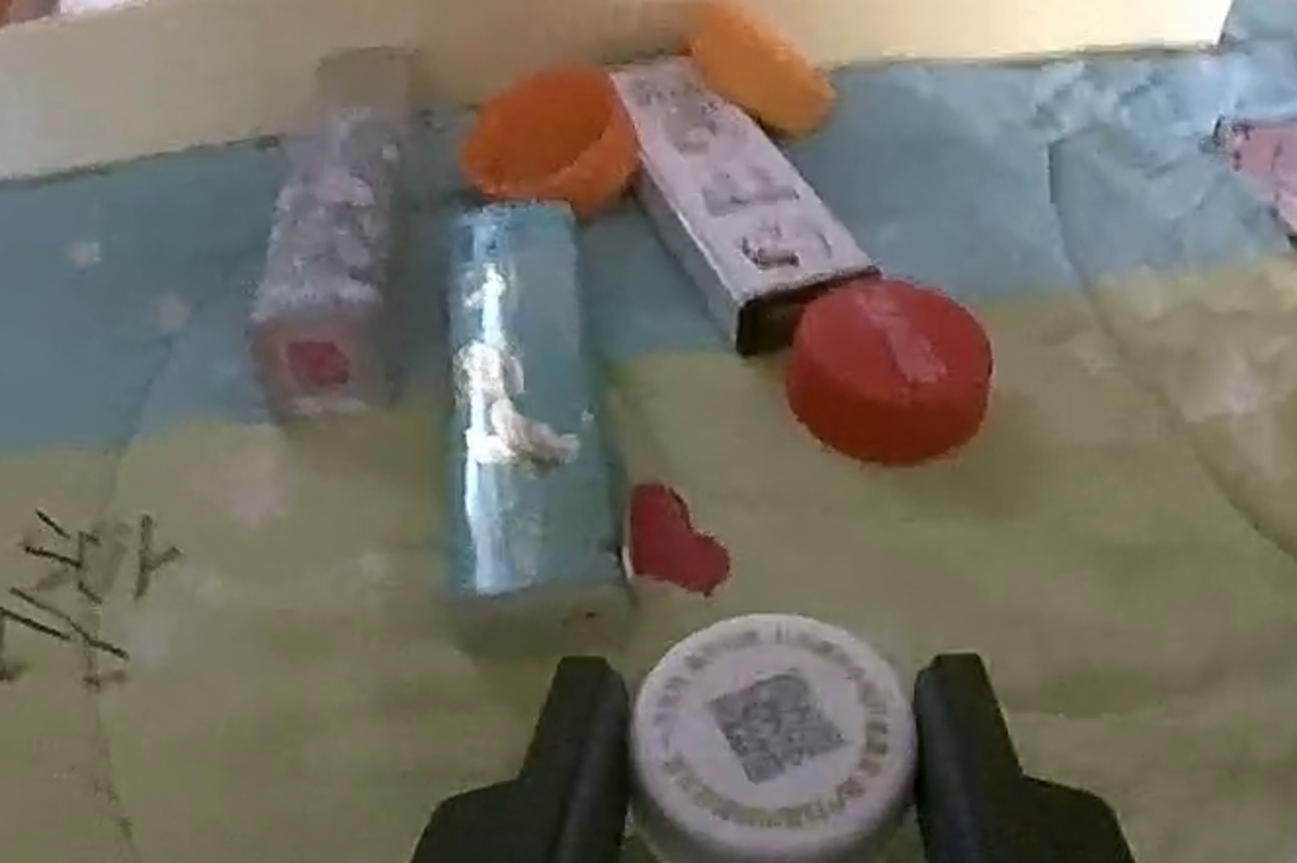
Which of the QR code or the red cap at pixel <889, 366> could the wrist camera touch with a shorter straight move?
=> The QR code.
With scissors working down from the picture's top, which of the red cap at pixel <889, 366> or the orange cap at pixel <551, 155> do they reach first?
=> The orange cap.
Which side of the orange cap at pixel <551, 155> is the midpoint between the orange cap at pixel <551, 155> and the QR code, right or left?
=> Right.
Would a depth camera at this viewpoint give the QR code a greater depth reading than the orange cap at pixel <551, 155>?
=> No.
